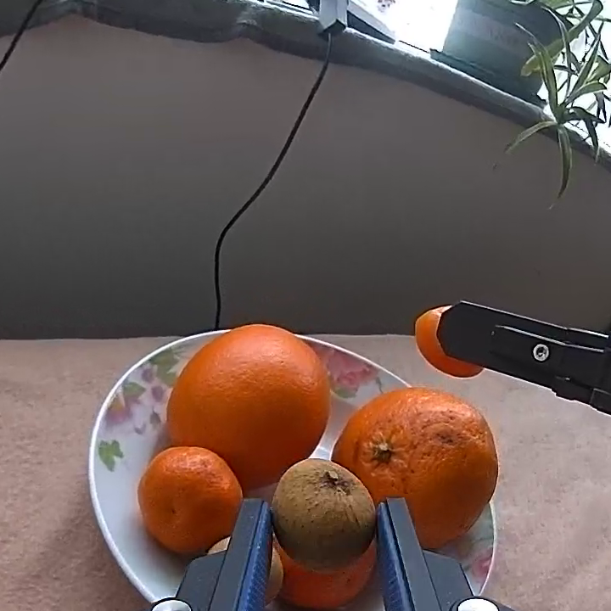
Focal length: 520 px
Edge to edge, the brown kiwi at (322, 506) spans 2.3 cm.
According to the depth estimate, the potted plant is 36.3 cm from the camera.
